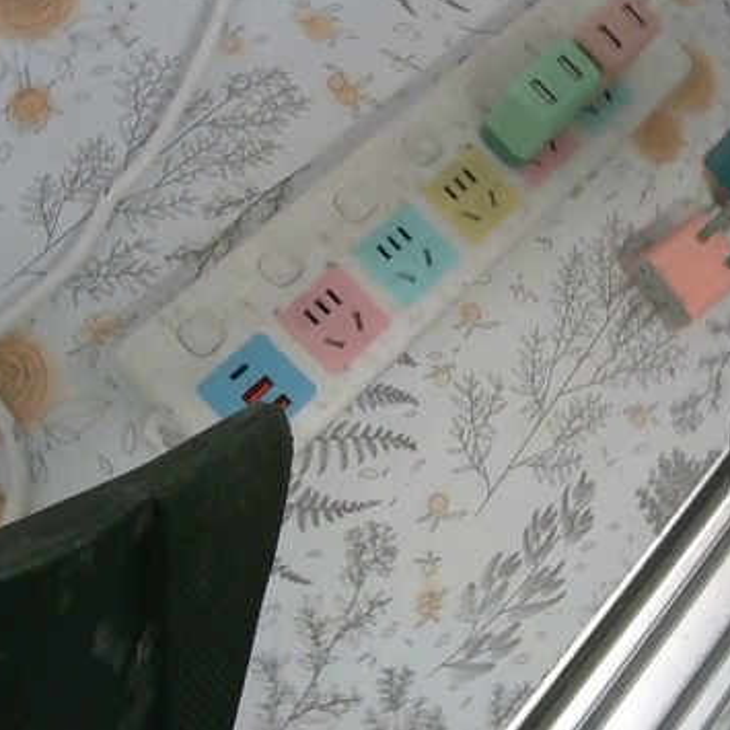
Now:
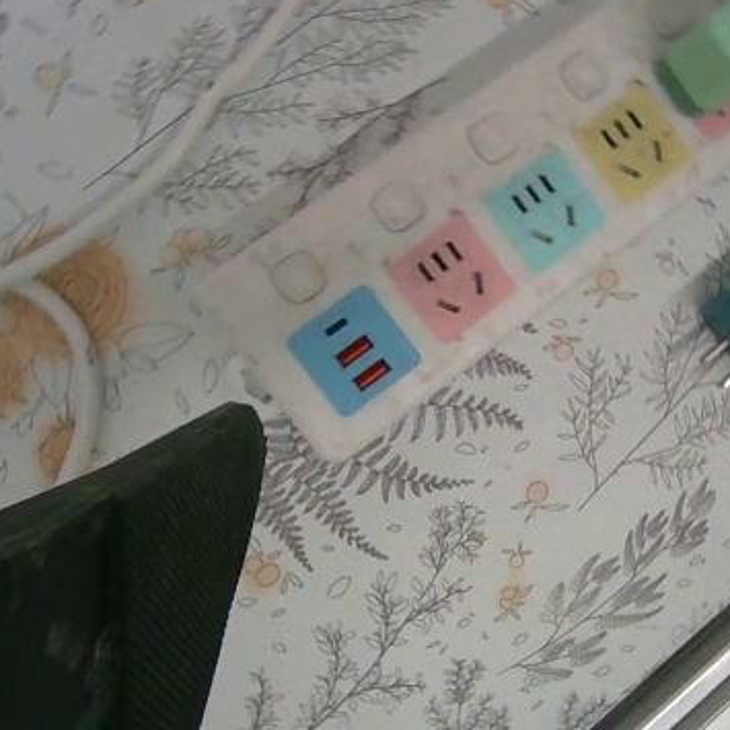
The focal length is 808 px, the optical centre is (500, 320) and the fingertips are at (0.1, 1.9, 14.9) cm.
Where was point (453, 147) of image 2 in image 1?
[322, 212]
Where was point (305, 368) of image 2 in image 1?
[216, 411]
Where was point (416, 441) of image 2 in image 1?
[323, 472]
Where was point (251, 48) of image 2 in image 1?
[141, 157]
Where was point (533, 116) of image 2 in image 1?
[386, 181]
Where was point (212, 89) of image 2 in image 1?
[109, 193]
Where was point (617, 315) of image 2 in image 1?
[484, 342]
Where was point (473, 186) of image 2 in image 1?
[343, 242]
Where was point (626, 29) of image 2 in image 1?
[452, 107]
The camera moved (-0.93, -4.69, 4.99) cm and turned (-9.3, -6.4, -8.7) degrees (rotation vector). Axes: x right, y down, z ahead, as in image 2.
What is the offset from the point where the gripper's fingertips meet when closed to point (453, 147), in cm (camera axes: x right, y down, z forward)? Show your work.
In image 1: (322, 212)
Lens distortion: small
Without the rotation = (322, 212) rotated by (9.3, 6.4, 8.7) degrees = (438, 58)
Shift in y = 58 - 147 = -89 px
Pixels from centre = 58 - 320 = -262 px
Depth = (focal length × move down - pixels from centre × move ahead) / shift = (808 × (-4.69) - (-262) × 4.99) / (-89) = (-3789.52 - (-1307.38)) / (-89) = -2482.14 / (-89) = 27.9 cm
Right of the camera = (x - centre x) × depth / focal length = (453 - 500) × 27.9 / 808 = -1.6 cm
Down from the camera = (y - centre y) × depth / focal length = (147 - 320) × 27.9 / 808 = -6.0 cm
From the fingertips = (right, down, depth) - fingertips = (-1.6, -6.0, 27.9) - (0.1, 1.9, 14.9) = (-1.7, -7.9, 13.0) cm
Between the fingers? no
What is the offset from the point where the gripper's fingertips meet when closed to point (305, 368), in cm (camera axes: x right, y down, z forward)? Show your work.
In image 1: (216, 411)
Lens distortion: small
Without the rotation = (216, 411) rotated by (9.3, 6.4, 8.7) degrees = (314, 243)
Shift in y = 243 - 368 = -125 px
Pixels from centre = 243 - 320 = -77 px
Depth = (focal length × move down - pixels from centre × move ahead) / shift = (808 × (-4.69) - (-77) × 4.99) / (-125) = (-3789.52 - (-384.23)) / (-125) = -3405.29 / (-125) = 27.2 cm
Right of the camera = (x - centre x) × depth / focal length = (305 - 500) × 27.2 / 808 = -6.6 cm
Down from the camera = (y - centre y) × depth / focal length = (368 - 320) × 27.2 / 808 = 1.6 cm
From the fingertips = (right, down, depth) - fingertips = (-6.6, 1.6, 27.2) - (0.1, 1.9, 14.9) = (-6.7, -0.3, 12.3) cm
Between the fingers? no
